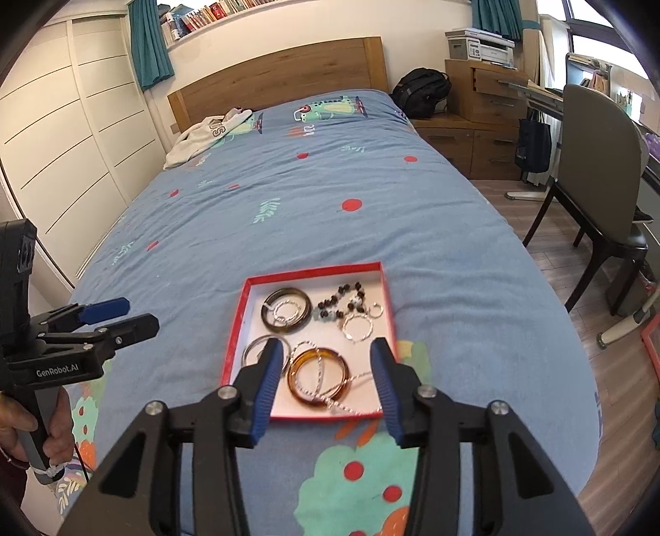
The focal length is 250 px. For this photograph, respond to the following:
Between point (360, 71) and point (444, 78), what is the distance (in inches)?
21.61

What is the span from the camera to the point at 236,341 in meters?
0.317

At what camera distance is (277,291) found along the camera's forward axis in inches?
15.00

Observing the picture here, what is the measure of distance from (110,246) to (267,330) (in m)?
0.842

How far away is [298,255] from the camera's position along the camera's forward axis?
44.1cm

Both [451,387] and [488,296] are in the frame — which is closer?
[451,387]

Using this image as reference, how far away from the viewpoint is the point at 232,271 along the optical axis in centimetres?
44.4

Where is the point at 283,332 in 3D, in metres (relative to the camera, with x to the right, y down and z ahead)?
(-0.059, 0.075, 0.339)

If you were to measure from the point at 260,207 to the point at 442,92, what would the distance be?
1391mm

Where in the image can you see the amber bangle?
(317, 377)

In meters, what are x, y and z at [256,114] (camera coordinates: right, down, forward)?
(-0.415, -0.976, 1.245)

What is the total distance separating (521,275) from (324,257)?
13.35 inches

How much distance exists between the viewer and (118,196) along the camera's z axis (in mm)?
1167

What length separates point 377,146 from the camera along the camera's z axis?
766 millimetres

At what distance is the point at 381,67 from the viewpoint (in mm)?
1203

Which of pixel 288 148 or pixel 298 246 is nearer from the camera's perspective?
pixel 298 246

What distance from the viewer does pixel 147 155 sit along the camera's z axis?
1.429m

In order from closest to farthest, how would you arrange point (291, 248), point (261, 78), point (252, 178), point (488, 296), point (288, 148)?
1. point (488, 296)
2. point (291, 248)
3. point (252, 178)
4. point (288, 148)
5. point (261, 78)
